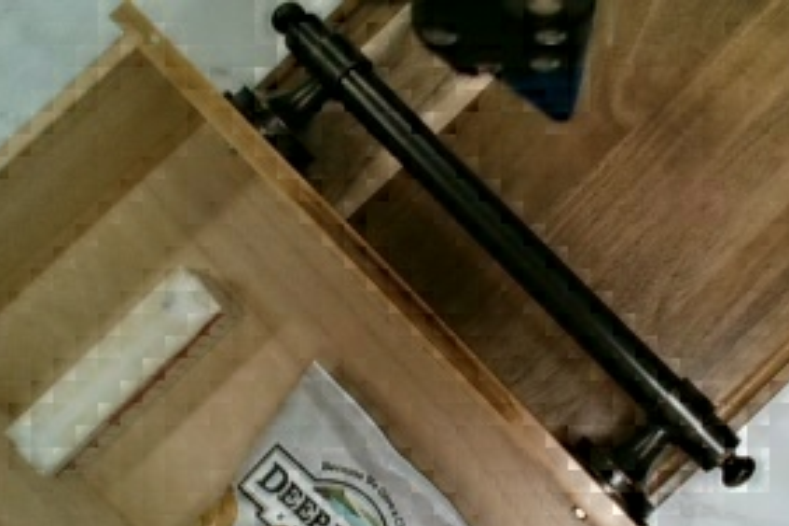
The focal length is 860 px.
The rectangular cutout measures 3.0 cm across.
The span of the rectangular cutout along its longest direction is 11.5 cm.
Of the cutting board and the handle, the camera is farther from the cutting board.
